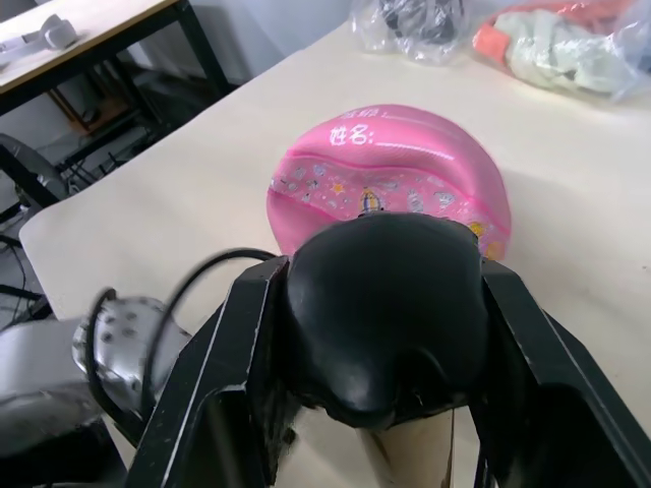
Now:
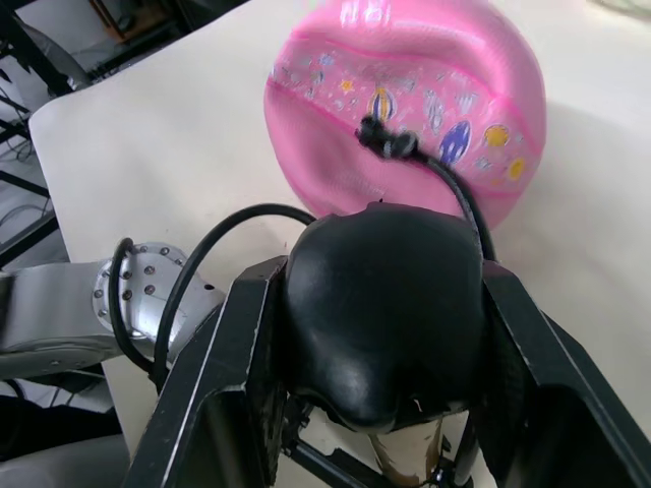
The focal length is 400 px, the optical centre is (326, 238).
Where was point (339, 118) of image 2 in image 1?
[334, 216]
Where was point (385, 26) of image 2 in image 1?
[368, 147]
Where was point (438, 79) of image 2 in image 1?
[418, 183]
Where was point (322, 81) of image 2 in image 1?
[317, 187]
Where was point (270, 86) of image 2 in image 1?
[270, 195]
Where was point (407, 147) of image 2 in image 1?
hidden
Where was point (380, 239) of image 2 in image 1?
on the gripper
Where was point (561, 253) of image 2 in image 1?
[540, 308]
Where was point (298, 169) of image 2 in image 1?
hidden
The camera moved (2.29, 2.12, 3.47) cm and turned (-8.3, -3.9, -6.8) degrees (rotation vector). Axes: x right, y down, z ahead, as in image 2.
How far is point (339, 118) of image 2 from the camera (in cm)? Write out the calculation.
In image 1: (334, 216)
Lens distortion: small
With the camera's turn undone = (334, 216) rotated by (8.3, 3.9, 6.8) degrees = (368, 160)
Shift in y = 160 - 118 = 42 px
Pixels from centre = 160 - 238 = -78 px
Depth = (focal length * move down - pixels from centre * move ahead) / shift = (400 * 2.12 - (-78) * 3.47) / 42 = (848 - (-270.66)) / 42 = 1118.66 / 42 = 26.6 cm
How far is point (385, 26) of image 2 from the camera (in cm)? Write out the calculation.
In image 1: (368, 147)
Lens distortion: small
With the camera's turn undone = (368, 147) rotated by (8.3, 3.9, 6.8) degrees = (413, 90)
Shift in y = 90 - 26 = 64 px
Pixels from centre = 90 - 238 = -148 px
Depth = (focal length * move down - pixels from centre * move ahead) / shift = (400 * 2.12 - (-148) * 3.47) / 64 = (848 - (-513.56)) / 64 = 1361.56 / 64 = 21.3 cm
